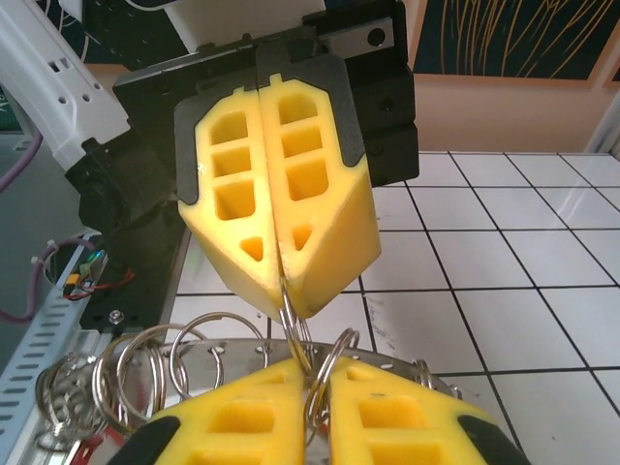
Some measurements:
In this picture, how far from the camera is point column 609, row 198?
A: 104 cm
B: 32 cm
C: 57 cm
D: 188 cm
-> C
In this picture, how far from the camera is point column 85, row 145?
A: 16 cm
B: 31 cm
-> B
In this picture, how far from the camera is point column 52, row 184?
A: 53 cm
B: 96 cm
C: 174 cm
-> A
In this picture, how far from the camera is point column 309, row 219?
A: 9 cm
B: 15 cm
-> A
